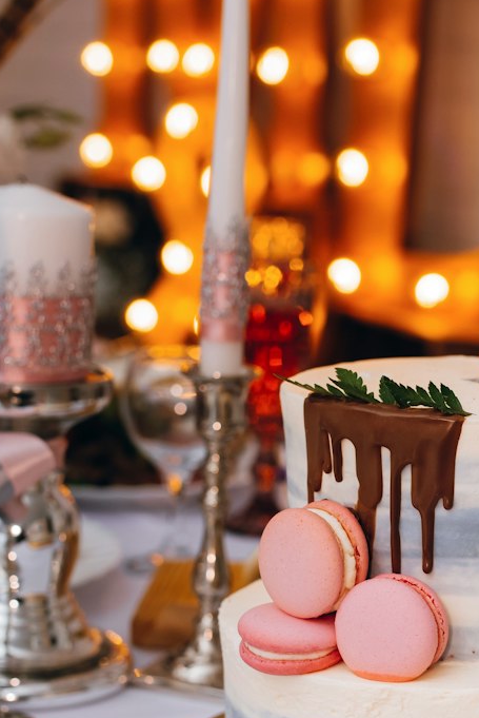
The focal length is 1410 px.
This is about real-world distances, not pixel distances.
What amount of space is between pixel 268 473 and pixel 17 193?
0.49m

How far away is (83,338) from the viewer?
111 cm

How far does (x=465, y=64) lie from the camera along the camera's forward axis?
3336 mm

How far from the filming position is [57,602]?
1111 millimetres

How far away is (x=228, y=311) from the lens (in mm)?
1109

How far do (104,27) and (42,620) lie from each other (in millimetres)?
2917

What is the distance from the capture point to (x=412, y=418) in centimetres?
73

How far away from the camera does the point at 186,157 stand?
11.8ft

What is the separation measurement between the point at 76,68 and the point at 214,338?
3511mm

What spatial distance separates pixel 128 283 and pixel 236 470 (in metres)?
2.42

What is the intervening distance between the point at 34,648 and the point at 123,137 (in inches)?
110

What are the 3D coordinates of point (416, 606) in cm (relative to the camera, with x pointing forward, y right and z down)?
(72, 9, 13)

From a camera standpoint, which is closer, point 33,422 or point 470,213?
point 33,422

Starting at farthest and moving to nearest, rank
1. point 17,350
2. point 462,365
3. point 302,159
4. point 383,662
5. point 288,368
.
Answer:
1. point 302,159
2. point 288,368
3. point 17,350
4. point 462,365
5. point 383,662

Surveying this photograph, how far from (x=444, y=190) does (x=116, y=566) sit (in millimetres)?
2278

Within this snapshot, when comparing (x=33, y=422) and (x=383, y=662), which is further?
(x=33, y=422)

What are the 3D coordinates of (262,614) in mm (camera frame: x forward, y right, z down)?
(762, 13, 138)

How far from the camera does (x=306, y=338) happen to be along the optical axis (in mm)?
1352

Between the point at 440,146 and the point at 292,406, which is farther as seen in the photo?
the point at 440,146

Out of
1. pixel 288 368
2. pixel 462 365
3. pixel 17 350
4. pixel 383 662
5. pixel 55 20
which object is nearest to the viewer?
pixel 383 662

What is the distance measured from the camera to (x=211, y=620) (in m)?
1.12

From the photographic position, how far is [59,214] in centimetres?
109

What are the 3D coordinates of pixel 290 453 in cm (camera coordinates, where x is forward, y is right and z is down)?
(83, 3, 6)
